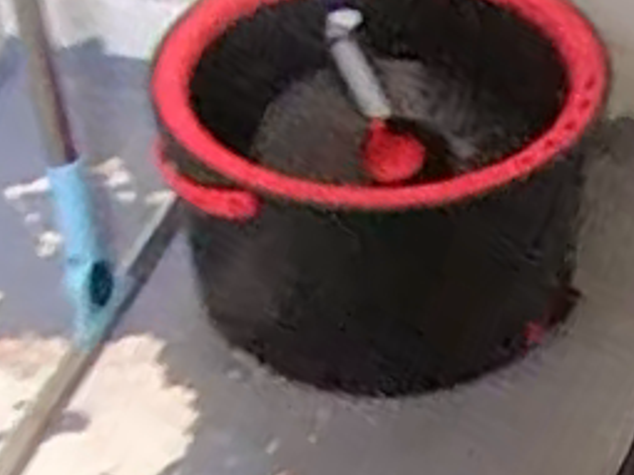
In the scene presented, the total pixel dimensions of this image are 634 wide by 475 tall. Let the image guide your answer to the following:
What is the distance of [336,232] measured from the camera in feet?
3.42

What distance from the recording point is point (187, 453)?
0.93 m

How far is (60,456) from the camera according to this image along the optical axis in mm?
925

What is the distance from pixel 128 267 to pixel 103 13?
24.9 centimetres

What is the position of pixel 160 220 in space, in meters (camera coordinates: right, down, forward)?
(-0.119, -0.013, 1.064)

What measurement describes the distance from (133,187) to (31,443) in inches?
11.30

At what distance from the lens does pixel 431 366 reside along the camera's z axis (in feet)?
3.20

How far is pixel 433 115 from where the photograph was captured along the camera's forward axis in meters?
1.03

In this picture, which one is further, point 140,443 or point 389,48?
point 389,48

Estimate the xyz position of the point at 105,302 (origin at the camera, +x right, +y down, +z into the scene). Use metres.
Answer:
(-0.153, 0.047, 1.016)

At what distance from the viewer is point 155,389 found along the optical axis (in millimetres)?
971

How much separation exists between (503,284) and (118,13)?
1.337 feet

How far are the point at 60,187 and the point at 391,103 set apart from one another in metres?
0.25

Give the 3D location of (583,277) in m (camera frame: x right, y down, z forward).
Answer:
(0.193, 0.029, 1.004)

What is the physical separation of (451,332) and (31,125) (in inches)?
17.73

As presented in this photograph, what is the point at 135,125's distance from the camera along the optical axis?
1.20 meters

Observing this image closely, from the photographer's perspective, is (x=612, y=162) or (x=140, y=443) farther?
(x=612, y=162)

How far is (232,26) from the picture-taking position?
0.98m

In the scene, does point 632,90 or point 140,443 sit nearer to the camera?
point 140,443

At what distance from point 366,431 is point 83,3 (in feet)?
1.46

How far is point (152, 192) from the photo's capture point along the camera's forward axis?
45.82 inches
